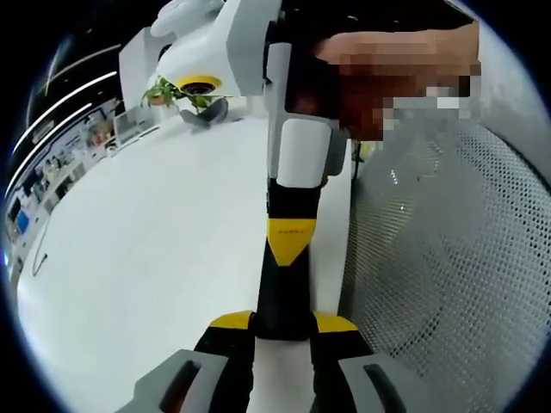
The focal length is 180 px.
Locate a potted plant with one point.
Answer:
[178,94]

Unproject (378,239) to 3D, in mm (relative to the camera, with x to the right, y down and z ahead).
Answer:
(92, 18, 162)

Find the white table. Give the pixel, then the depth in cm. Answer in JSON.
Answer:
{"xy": [147, 259], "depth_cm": 16.1}

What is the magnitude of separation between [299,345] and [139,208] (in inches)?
11.52

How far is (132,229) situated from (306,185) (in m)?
0.257

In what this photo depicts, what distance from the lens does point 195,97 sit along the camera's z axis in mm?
473

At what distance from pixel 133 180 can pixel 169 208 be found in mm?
205

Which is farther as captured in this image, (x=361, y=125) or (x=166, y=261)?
(x=166, y=261)

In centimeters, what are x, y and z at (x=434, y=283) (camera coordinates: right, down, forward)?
(10.3, 4.3, 8.9)

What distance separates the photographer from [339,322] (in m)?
0.087

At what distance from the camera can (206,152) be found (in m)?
0.348

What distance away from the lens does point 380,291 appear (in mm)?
131

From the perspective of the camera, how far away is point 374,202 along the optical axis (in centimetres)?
18.9

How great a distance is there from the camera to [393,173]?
0.567ft

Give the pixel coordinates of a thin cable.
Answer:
[35,273]

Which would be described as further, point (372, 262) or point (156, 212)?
point (156, 212)

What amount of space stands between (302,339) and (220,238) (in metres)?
0.127

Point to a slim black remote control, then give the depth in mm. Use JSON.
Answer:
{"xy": [283, 297], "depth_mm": 111}

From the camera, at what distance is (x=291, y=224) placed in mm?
100

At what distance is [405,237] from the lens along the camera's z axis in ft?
0.438
